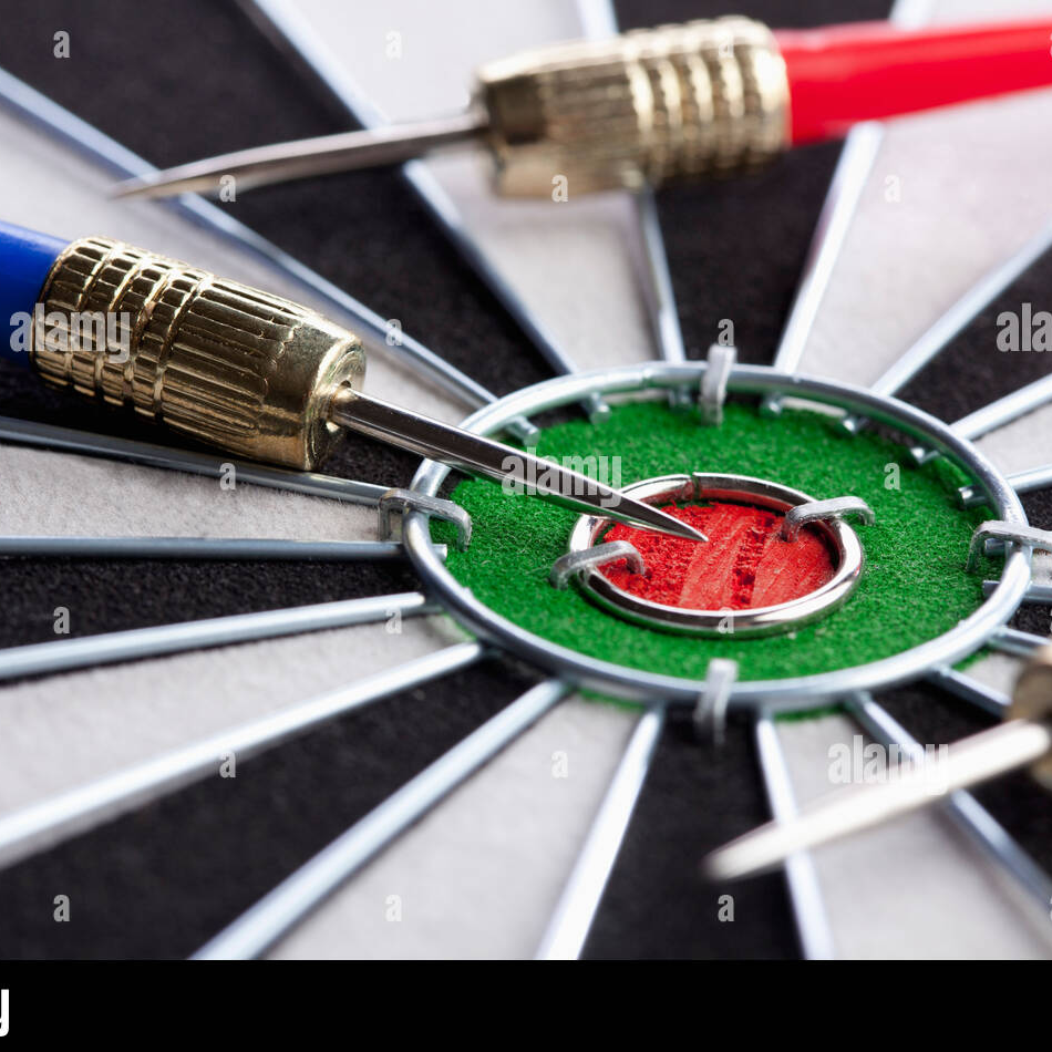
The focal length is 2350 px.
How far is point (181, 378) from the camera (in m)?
0.12
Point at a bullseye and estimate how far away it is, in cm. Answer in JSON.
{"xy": [725, 560], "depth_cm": 12.2}
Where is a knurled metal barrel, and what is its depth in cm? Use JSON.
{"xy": [193, 350], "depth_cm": 12.0}
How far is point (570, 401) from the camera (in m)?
0.13
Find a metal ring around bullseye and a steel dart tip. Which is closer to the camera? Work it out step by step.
Metal ring around bullseye: at (743, 689), depth ≈ 11.1 cm
Steel dart tip: at (303, 157), depth ≈ 13.3 cm
Depths: 11.1 < 13.3
Closer to the camera: metal ring around bullseye
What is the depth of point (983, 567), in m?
0.12
